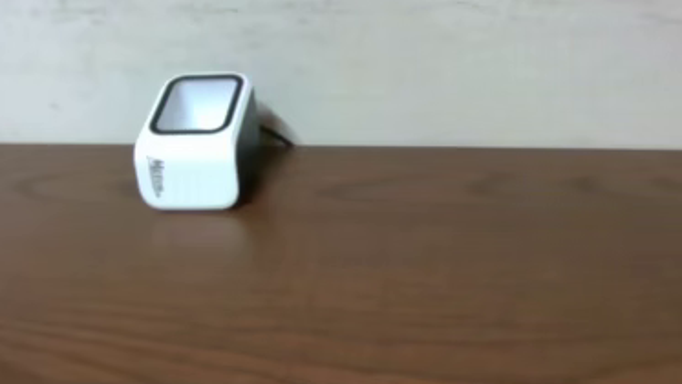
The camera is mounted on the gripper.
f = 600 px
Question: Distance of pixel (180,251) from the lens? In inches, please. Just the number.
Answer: 18.4

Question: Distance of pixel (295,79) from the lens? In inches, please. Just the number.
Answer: 23.8

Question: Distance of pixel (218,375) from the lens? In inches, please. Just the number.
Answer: 13.4

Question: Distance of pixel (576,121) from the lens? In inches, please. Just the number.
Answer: 22.4

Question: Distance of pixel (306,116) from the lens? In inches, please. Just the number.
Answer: 24.5

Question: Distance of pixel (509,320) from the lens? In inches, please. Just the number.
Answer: 14.1

